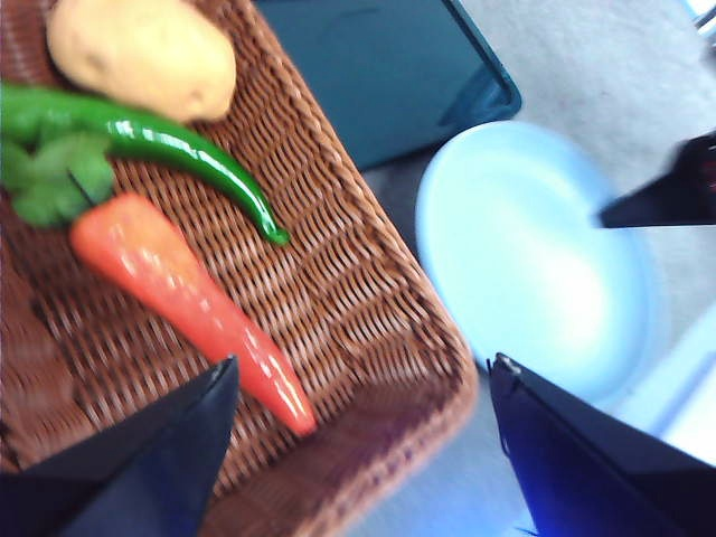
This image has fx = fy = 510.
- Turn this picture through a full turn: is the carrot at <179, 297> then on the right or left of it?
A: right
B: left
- B
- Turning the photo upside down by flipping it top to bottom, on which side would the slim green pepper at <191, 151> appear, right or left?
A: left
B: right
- A
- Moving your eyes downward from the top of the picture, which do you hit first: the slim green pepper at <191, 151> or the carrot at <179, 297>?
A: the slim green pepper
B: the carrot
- A
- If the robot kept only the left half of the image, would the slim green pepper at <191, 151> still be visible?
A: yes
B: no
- A
